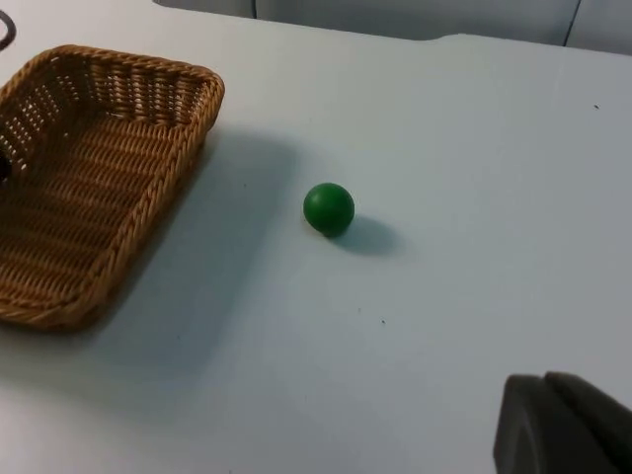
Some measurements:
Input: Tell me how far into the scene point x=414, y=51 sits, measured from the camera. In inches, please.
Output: 27.9 in
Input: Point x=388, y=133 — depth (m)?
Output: 0.606 m
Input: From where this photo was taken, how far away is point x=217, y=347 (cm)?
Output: 44.1 cm
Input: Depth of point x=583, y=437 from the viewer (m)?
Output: 0.094 m
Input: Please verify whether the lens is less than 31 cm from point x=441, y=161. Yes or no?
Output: No
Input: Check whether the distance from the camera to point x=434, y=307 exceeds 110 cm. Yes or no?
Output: No
